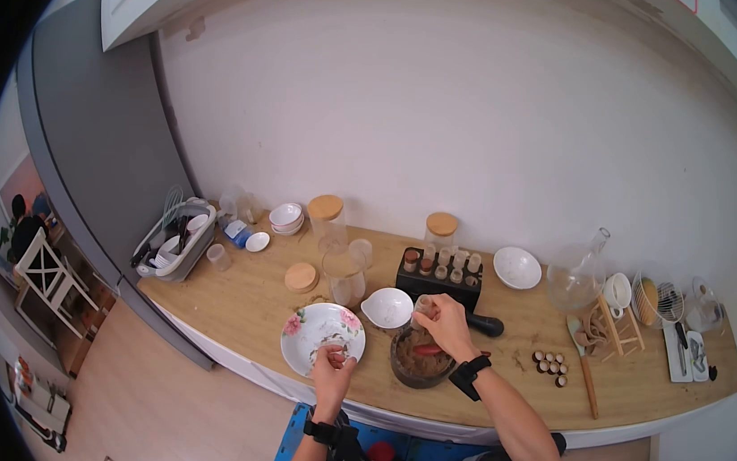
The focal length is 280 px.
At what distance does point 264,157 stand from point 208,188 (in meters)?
0.328

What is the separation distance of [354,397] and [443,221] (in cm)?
48.9

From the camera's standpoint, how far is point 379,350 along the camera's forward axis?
0.597 metres

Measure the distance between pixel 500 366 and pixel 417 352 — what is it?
21.9cm

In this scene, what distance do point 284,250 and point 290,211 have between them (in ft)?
0.417

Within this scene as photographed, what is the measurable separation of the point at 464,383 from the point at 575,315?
0.479 metres

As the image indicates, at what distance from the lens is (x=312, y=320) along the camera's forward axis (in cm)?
64.8

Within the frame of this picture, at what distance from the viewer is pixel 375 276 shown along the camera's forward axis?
2.537 feet

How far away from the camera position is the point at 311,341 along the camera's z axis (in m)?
0.615

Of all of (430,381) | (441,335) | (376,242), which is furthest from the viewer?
(376,242)

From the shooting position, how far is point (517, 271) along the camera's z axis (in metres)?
0.728

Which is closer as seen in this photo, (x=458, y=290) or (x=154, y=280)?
(x=458, y=290)

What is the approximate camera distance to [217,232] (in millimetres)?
922

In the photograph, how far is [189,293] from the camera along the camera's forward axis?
74.1 centimetres

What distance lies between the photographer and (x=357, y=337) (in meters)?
0.606

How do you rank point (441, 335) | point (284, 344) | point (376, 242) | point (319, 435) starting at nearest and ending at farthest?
point (319, 435) < point (441, 335) < point (284, 344) < point (376, 242)

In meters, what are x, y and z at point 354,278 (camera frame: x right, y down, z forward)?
(-0.032, 0.109, 0.622)

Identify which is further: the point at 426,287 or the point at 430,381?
the point at 426,287

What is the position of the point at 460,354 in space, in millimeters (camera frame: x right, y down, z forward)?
(143, 196, 388)

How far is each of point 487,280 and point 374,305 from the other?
315 millimetres

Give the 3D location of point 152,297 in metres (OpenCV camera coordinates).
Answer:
(-0.788, 0.222, 0.743)

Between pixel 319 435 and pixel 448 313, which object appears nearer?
pixel 319 435

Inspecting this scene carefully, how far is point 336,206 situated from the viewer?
740 mm
